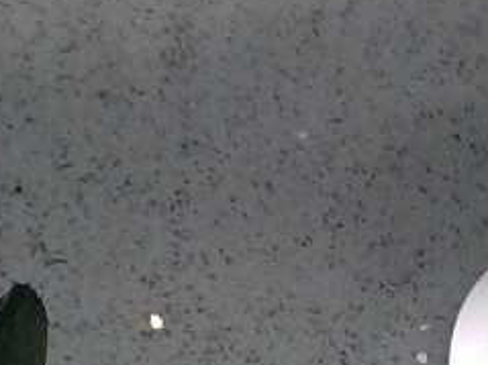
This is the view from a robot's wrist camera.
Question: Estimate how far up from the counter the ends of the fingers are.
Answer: around 16.0 centimeters

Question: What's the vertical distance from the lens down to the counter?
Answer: around 26.2 centimeters

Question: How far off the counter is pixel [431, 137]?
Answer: around 0.0 centimeters

